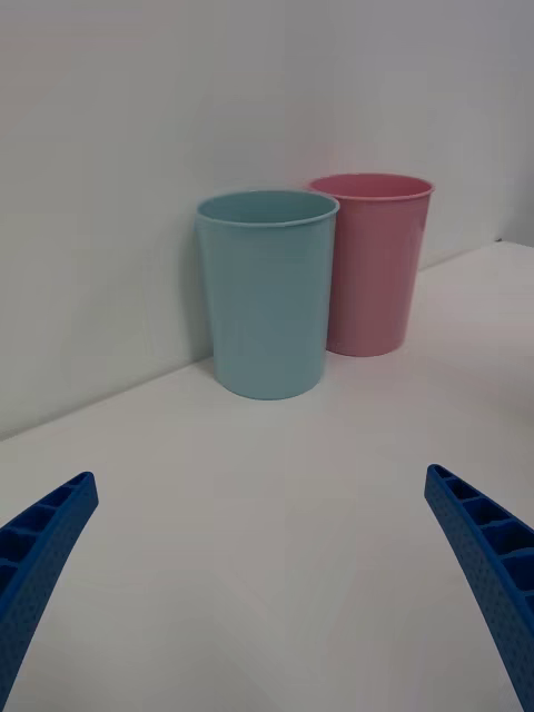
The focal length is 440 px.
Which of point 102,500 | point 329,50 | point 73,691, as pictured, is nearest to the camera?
point 73,691

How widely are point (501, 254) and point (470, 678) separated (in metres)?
0.838

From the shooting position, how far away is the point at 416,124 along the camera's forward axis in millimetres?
669

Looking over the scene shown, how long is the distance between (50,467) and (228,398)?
0.198 meters

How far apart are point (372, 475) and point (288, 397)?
0.143 meters

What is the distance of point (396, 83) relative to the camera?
0.618m

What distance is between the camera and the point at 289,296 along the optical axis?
447 mm

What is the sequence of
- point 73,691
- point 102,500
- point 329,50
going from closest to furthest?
1. point 73,691
2. point 102,500
3. point 329,50

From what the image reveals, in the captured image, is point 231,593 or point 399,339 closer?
point 231,593

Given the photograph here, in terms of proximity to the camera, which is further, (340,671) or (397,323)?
(397,323)

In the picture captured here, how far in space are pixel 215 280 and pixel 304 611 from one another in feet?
1.010

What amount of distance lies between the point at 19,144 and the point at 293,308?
0.952 feet

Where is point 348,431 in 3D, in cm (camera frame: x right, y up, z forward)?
(8.6, -7.5, 45.3)

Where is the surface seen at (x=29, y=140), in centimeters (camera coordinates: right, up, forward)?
(-20.9, 19.3, 38.3)

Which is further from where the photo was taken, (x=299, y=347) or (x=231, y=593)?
(x=299, y=347)

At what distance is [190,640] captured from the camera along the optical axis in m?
0.285

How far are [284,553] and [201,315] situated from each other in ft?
1.042

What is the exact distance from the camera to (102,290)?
18.55 inches

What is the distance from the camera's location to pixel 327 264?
46.9 cm

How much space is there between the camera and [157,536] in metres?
0.355

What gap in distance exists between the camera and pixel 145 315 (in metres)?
0.511

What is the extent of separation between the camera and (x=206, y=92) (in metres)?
0.461

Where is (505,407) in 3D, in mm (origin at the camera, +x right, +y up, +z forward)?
(262, -54, 473)
